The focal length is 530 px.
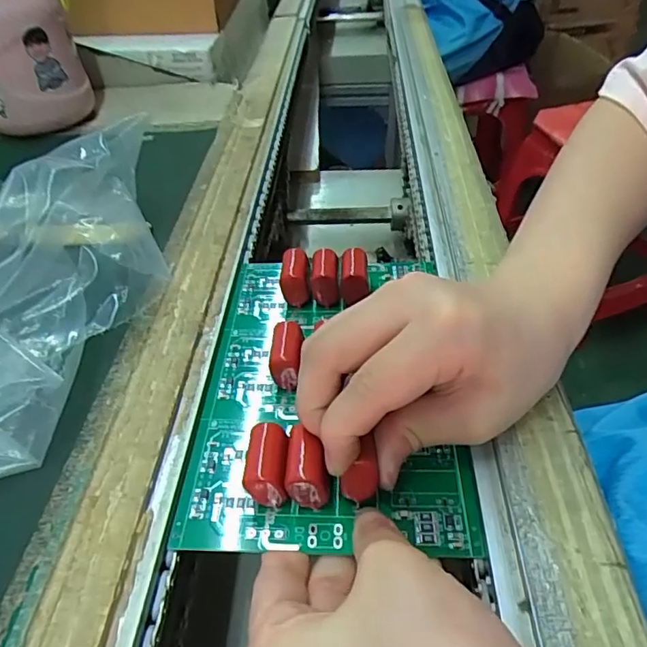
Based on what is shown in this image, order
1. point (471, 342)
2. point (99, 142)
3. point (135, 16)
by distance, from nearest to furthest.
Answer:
point (471, 342) → point (99, 142) → point (135, 16)

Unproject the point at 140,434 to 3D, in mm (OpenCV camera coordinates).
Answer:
(-82, 50, 236)

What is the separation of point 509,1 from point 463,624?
1364 mm

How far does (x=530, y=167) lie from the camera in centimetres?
115.3

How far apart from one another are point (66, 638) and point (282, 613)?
0.075 m

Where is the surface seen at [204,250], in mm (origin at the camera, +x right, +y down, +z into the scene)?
(-76, -47, 339)

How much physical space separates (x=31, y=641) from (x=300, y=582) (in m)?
0.092

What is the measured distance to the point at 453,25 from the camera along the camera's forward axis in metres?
1.179

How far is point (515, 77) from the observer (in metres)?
1.312

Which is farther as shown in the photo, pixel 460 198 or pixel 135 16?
pixel 135 16

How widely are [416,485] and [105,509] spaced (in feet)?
0.420

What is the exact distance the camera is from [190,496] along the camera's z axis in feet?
0.738

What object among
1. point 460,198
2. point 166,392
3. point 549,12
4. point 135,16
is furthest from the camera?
point 549,12

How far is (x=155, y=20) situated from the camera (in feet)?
1.946

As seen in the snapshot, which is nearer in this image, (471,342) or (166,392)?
(471,342)

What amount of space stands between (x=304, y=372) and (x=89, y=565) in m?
0.106

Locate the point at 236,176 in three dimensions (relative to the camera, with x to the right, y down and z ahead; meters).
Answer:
(-0.068, -0.114, 0.411)

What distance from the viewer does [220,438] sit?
246 millimetres

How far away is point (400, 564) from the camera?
6.14 inches

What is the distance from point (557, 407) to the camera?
0.781 ft

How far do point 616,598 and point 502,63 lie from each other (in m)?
1.358

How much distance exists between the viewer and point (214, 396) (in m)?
0.264

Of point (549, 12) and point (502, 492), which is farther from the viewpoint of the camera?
point (549, 12)
